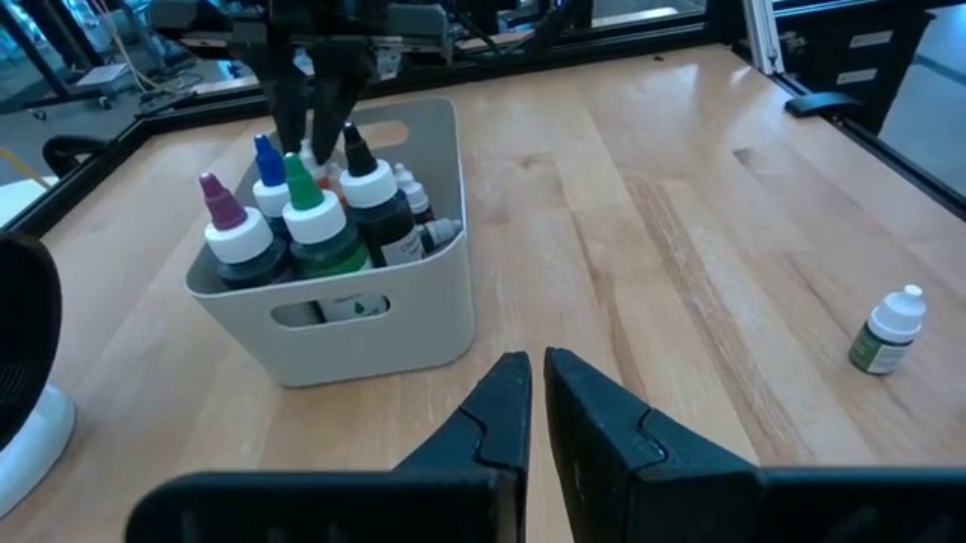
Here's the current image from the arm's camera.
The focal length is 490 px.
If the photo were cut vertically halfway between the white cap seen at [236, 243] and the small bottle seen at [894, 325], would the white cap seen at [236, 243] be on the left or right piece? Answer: left
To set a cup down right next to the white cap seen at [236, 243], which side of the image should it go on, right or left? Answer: left
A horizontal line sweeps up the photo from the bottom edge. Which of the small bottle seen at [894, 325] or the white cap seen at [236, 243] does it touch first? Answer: the small bottle
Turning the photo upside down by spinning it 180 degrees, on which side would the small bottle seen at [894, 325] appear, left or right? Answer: left
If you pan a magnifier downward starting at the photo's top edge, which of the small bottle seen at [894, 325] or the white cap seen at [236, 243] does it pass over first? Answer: the white cap
